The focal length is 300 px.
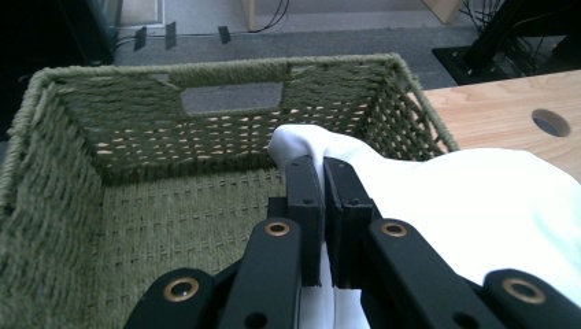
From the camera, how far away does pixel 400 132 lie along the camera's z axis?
0.24m

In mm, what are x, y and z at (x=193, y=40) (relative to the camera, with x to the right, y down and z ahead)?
(-472, -607, 1446)

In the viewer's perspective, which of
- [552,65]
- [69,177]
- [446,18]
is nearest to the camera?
[69,177]

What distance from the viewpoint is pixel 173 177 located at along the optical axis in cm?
28.8

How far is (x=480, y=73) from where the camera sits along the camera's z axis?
57.12 inches

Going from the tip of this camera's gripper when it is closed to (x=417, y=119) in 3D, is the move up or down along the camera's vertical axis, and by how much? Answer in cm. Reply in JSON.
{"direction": "up", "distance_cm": 4.1}

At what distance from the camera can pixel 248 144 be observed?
0.970 feet

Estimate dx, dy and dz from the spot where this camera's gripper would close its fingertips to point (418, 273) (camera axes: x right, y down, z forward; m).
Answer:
(0.015, 0.013, -0.057)

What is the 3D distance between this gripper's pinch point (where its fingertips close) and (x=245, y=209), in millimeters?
175

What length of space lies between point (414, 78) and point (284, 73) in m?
0.10

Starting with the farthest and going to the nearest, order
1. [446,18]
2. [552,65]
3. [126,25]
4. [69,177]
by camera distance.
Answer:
[446,18] > [126,25] > [552,65] > [69,177]

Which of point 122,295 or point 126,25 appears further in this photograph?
point 126,25

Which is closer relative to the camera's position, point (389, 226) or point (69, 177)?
point (389, 226)

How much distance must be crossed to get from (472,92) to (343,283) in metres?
0.43

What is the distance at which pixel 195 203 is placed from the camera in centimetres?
27.5

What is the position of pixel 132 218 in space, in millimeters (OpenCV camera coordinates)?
(-140, 48, 262)

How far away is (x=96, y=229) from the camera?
252mm

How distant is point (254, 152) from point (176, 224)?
10.2 cm

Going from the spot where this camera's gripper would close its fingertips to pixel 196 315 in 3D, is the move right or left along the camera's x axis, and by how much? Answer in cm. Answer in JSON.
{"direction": "left", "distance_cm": 2.6}

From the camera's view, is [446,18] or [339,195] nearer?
[339,195]

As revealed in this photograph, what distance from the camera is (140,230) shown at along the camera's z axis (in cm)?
25.7

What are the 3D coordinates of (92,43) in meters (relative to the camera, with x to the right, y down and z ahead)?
(-0.755, -0.464, 1.125)

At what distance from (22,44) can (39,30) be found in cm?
7.7

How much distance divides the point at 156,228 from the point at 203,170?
0.07 m

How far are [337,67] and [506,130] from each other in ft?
0.91

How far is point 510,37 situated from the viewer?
1.34 m

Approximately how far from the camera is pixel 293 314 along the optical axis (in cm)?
4.9
